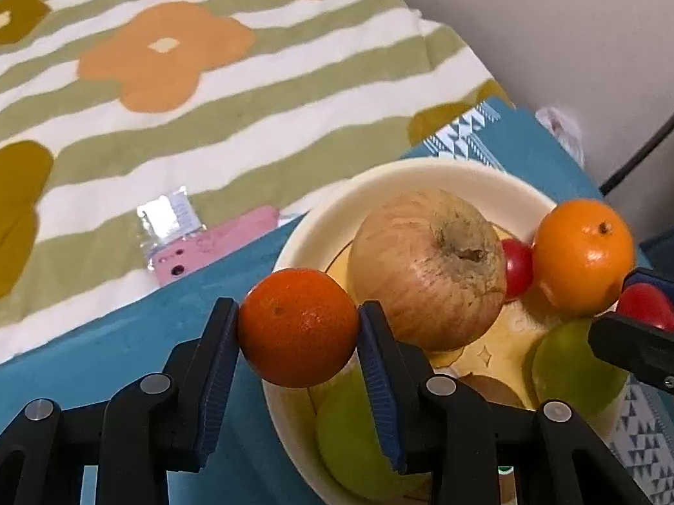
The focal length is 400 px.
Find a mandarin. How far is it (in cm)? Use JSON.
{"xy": [296, 322], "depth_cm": 10.3}
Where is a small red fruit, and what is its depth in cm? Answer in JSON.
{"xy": [518, 255], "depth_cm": 18.5}
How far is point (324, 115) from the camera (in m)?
0.521
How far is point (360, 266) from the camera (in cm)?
15.4
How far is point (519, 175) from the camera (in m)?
0.250
